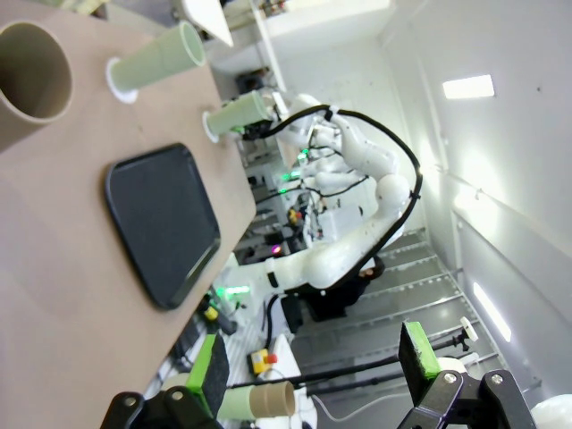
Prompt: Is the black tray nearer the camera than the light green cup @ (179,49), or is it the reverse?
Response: light green cup

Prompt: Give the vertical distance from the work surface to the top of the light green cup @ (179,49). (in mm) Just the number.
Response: 159

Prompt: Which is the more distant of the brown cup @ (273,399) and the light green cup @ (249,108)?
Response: light green cup

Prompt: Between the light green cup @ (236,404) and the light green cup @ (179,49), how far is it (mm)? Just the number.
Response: 742

